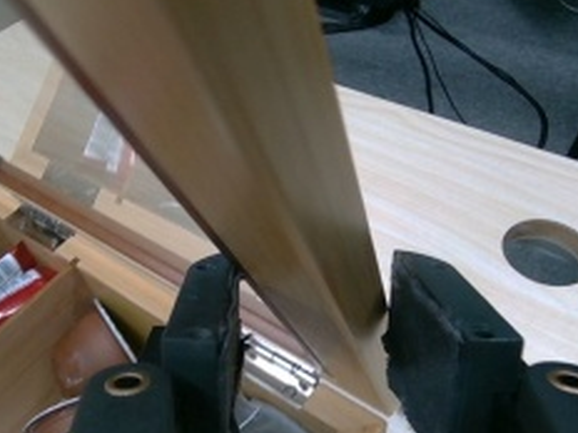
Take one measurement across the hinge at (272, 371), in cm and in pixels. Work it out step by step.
Actual size ≈ 1.5 cm
Edges: (263, 385), (286, 352)
Size in pixels = √((286 − 263)² + (385 − 352)²) = 40 px
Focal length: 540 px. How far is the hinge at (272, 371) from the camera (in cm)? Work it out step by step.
Distance = focal length × actual size / size in pixels = 540 × 1.5 / 40 = 20.2 cm
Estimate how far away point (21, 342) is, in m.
0.23
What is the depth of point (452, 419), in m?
0.07
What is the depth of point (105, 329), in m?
0.23
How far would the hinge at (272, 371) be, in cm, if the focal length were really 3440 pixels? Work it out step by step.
Distance = focal length × actual size / size in pixels = 3440 × 1.5 / 40 = 129.0 cm
